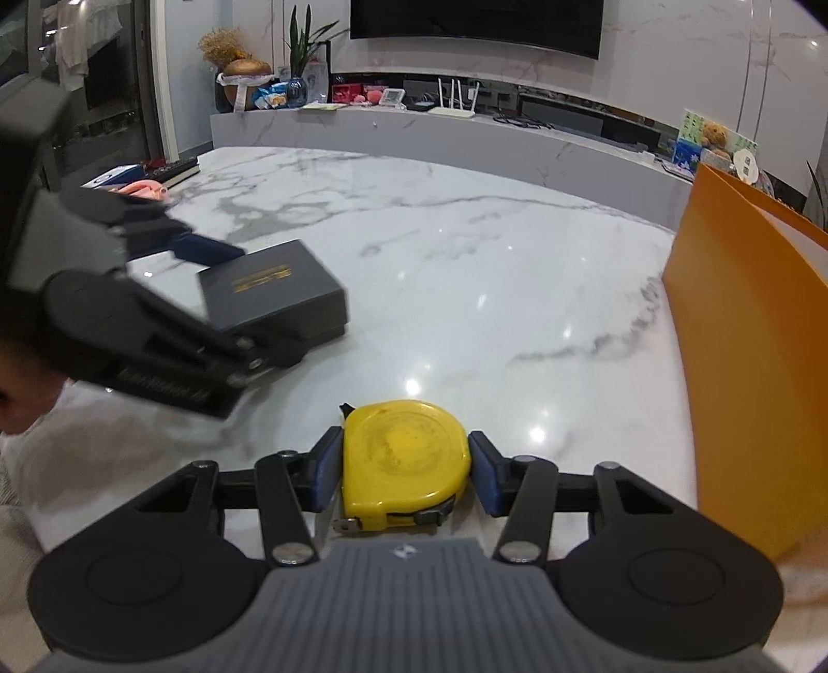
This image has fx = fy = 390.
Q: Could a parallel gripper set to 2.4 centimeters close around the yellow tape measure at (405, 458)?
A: No.
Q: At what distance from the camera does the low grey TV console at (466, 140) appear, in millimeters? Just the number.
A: 1475
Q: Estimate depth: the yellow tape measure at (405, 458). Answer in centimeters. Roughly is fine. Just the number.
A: 12
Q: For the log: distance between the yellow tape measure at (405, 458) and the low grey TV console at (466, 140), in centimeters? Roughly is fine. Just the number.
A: 165
